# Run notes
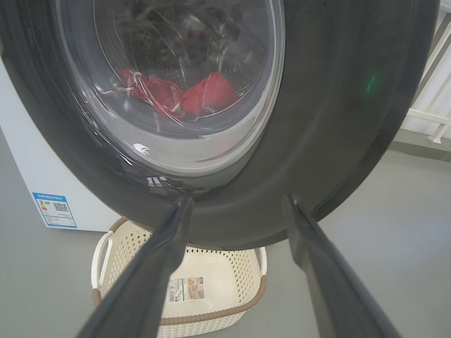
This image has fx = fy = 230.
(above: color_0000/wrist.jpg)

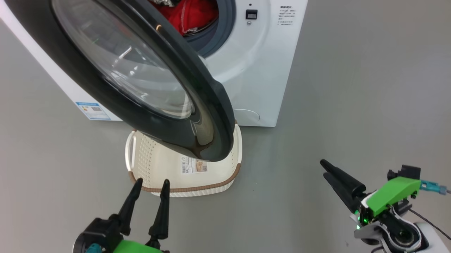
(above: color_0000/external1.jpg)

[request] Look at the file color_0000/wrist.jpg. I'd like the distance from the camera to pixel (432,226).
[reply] ~767 mm
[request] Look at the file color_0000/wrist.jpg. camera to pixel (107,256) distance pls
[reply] ~400 mm
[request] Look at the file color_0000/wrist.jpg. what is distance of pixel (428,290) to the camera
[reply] ~566 mm
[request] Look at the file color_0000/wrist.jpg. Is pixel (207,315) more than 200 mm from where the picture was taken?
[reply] yes
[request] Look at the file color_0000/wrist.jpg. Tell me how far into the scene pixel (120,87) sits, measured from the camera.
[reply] ~404 mm
